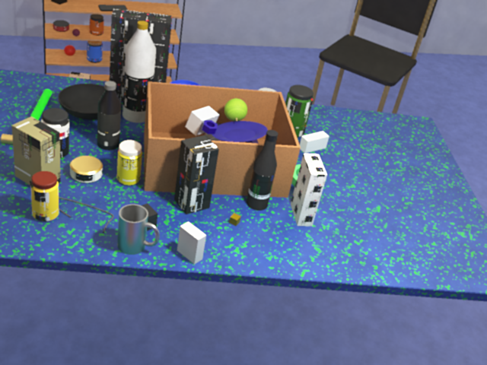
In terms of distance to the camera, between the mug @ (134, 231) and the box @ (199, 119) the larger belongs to the box.
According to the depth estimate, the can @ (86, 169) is 170 cm from the camera.
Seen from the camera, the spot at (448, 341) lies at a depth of 251 cm.
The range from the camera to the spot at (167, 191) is 173 cm.
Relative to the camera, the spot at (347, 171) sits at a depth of 195 cm.
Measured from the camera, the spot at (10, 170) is 170 cm away.
